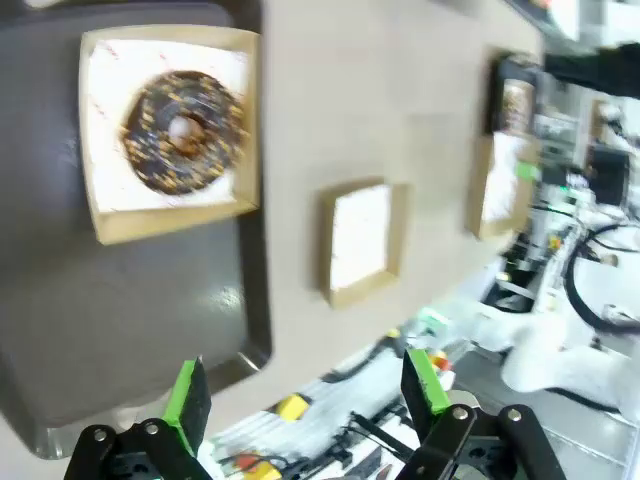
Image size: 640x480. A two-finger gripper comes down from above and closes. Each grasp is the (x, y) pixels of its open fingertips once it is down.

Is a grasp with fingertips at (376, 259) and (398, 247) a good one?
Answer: Yes

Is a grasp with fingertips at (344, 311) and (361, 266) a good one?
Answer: Yes

